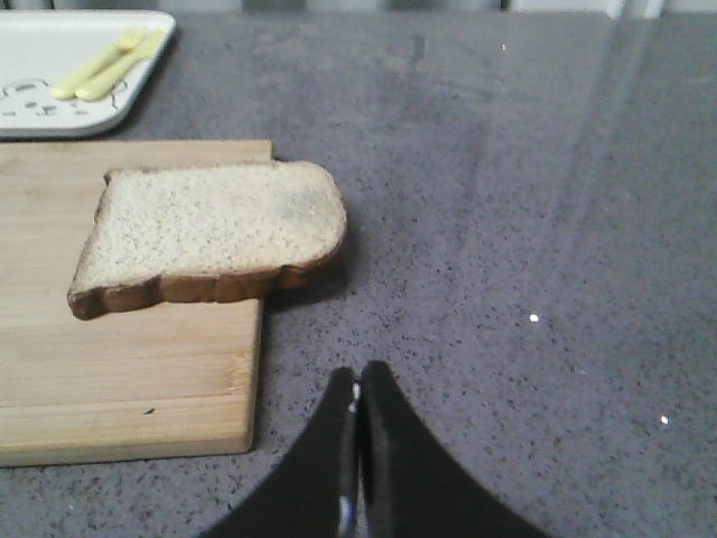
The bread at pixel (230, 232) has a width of 5 inches.
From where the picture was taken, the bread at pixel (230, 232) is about 12 inches away.
